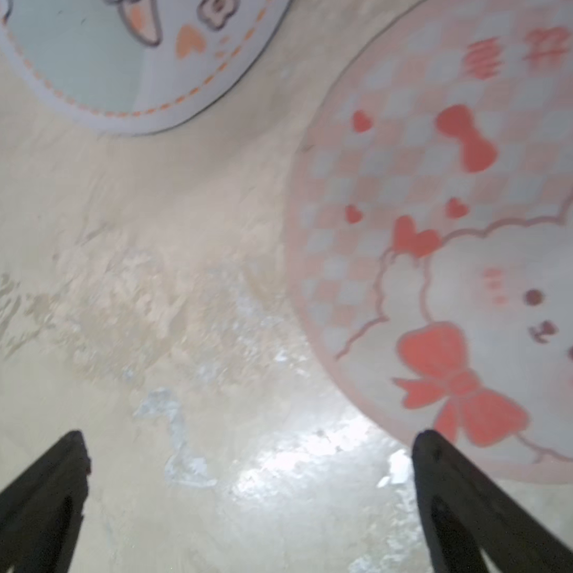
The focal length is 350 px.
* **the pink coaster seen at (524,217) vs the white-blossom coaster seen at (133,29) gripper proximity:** the pink coaster
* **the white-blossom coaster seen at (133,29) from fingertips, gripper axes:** left by 2.2 inches, up by 4.0 inches and forward by 5.1 inches
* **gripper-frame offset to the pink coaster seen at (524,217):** right by 4.0 inches, up by 1.6 inches and forward by 2.5 inches
